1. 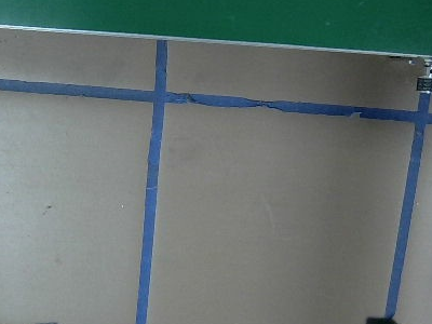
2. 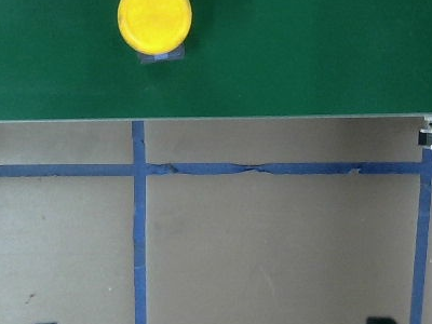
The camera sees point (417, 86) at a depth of 34.7 centimetres.
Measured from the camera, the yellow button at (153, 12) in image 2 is 29.2 centimetres away.
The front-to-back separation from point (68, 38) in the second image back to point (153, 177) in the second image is 9.2 centimetres.
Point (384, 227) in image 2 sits 43.9 centimetres from the camera.
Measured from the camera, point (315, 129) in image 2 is 42.1 centimetres away.
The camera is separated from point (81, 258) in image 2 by 42.4 centimetres.
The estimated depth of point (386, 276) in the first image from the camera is 49.6 centimetres.
